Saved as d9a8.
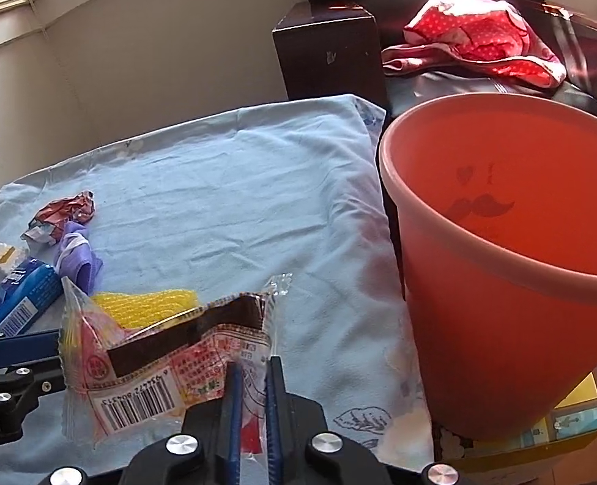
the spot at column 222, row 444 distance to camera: 75 mm
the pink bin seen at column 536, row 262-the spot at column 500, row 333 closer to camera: the pink bin seen at column 536, row 262
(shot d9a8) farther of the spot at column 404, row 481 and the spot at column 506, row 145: the spot at column 506, row 145
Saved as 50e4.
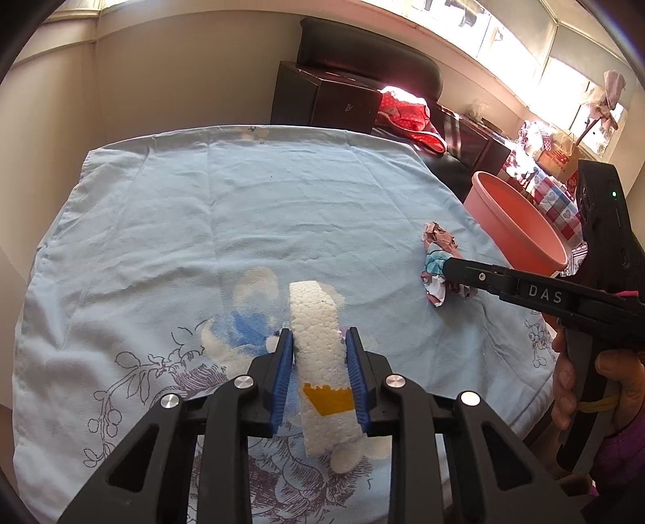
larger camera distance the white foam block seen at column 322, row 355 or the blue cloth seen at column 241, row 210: the blue cloth
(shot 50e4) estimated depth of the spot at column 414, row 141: 838 mm
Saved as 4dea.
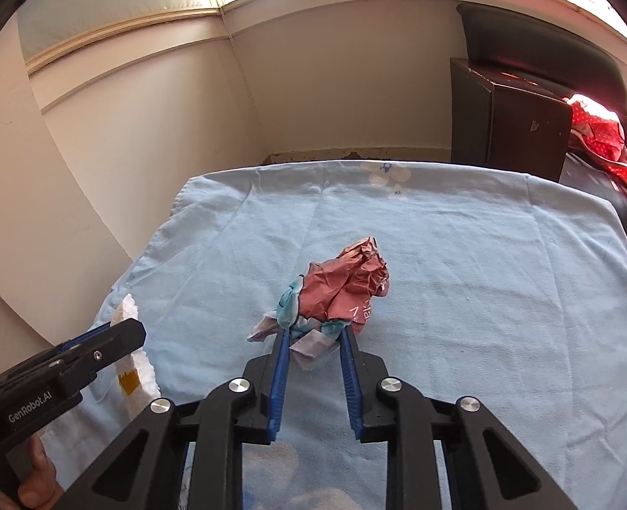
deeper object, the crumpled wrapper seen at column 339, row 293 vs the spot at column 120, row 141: the spot at column 120, row 141
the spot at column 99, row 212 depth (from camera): 565 mm
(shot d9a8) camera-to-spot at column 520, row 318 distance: 158 mm
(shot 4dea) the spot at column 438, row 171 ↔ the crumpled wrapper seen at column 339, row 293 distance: 172 mm
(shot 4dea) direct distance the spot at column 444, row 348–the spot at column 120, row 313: 205 mm
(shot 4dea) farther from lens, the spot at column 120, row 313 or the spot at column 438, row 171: the spot at column 438, row 171
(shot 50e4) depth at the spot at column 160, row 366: 114 mm
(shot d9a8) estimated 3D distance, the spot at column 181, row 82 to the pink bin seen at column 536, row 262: 1434 mm
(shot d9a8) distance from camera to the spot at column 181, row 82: 1309 mm
